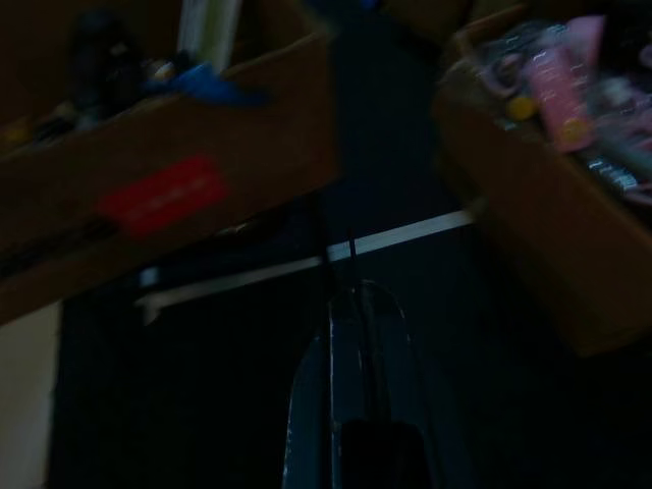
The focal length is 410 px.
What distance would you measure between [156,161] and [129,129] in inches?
1.43

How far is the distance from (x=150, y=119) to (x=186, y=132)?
0.096ft

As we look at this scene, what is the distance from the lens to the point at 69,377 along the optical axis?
0.77m

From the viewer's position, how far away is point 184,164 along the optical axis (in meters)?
0.33

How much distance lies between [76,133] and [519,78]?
486 mm

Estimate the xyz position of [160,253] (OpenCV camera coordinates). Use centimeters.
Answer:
(-16.3, 1.5, 41.2)

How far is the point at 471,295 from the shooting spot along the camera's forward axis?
0.76 metres

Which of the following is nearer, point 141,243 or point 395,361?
point 395,361

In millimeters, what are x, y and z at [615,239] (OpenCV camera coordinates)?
(332, 2, 472)

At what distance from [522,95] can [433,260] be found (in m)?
0.37

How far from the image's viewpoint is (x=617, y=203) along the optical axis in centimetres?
47.4

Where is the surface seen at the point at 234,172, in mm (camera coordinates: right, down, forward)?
(-79, -57, 363)

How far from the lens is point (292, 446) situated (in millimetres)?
63

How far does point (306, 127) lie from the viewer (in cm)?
35.6

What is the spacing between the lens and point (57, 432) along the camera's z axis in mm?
728

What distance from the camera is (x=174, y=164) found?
324mm

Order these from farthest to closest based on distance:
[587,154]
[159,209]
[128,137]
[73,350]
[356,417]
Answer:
[73,350], [587,154], [159,209], [128,137], [356,417]

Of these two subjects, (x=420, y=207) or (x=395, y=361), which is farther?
(x=420, y=207)

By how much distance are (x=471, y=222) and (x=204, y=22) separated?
2.002ft

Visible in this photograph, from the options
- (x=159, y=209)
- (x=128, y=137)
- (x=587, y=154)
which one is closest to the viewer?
(x=128, y=137)

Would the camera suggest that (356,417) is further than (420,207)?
No

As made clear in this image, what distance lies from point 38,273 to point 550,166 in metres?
0.56

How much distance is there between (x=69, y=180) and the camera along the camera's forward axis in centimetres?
29.2
